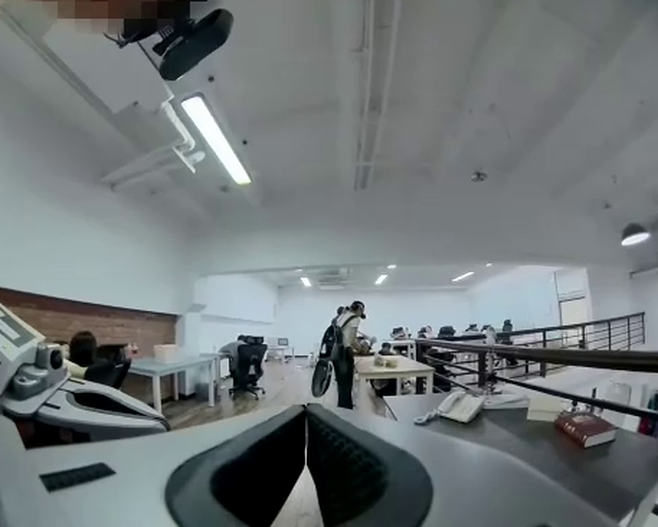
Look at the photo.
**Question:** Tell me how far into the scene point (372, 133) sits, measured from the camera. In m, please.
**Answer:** About 2.586 meters

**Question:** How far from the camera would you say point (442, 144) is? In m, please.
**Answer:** About 2.813 meters

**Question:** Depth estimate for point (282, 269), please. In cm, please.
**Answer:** About 339.3 centimeters

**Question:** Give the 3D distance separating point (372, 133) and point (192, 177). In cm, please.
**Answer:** About 255.7 centimeters

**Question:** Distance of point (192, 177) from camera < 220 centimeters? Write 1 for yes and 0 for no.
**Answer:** 0

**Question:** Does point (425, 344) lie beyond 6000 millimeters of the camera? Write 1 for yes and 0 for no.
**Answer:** 0

